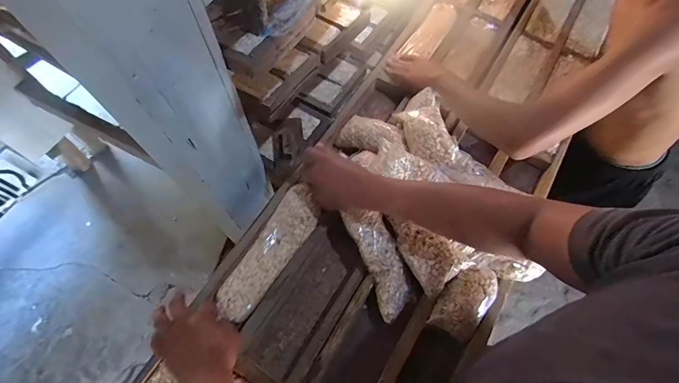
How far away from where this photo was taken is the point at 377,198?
0.522 metres

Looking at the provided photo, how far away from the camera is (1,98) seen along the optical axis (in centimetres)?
121.4

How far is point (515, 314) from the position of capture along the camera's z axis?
1.462 m

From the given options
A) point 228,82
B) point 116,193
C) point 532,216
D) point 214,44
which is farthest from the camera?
point 116,193

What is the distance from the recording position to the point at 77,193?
1.712 metres

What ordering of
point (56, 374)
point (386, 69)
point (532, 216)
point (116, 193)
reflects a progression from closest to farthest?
point (532, 216)
point (386, 69)
point (56, 374)
point (116, 193)

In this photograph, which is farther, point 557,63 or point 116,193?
point 116,193

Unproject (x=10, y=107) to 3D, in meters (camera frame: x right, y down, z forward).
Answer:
(-1.203, -0.305, 1.245)

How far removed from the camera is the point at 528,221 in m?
0.434

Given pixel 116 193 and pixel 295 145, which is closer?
pixel 295 145

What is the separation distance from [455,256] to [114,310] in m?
1.493

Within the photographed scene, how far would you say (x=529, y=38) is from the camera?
2.750 ft

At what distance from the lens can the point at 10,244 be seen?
1584 millimetres

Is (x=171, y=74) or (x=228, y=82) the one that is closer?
(x=171, y=74)

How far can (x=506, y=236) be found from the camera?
45.3 cm

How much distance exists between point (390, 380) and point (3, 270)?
1.830m

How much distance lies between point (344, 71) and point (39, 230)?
1685 mm

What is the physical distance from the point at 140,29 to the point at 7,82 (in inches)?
49.85

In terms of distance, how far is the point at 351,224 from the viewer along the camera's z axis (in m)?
0.589

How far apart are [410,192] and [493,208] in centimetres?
11.4

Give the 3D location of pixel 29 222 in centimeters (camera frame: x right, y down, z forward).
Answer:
(-149.3, 14.8, 163.9)

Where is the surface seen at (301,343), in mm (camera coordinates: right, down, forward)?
(-67, 262, 589)

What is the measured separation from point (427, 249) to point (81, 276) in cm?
156.6
